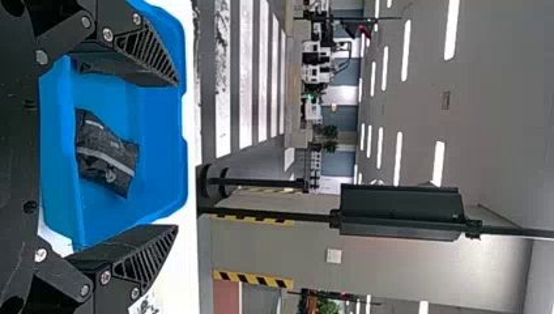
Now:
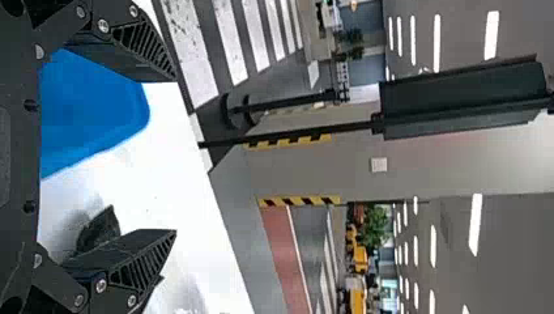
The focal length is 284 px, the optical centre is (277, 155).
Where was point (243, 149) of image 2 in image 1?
[211, 218]
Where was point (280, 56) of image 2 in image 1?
[262, 139]
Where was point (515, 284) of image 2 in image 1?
out of view
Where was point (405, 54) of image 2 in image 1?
[372, 157]
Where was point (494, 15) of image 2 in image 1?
[441, 145]
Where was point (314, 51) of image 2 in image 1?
[292, 139]
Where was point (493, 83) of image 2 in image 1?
[427, 203]
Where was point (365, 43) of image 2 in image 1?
[339, 140]
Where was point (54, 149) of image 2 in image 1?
[143, 213]
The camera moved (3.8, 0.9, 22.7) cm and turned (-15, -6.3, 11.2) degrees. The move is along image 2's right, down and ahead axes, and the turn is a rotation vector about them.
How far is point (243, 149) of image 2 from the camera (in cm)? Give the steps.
Same point in image 1: (211, 218)
Lens distortion: small
With the camera's turn undone = (211, 218) rotated by (15, 6.3, -11.2) degrees = (250, 151)
Parallax in x = 250 - 243 = 7 px, too small to triangulate
Depth by eye ~ 259.3 cm
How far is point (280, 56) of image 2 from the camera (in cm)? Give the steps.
Same point in image 1: (262, 139)
Lens distortion: small
With the camera's turn undone = (262, 139) rotated by (15, 6.3, -11.2) degrees = (283, 62)
Parallax in y = 62 - 56 = 6 px, too small to triangulate
Depth by eye ~ 415.9 cm
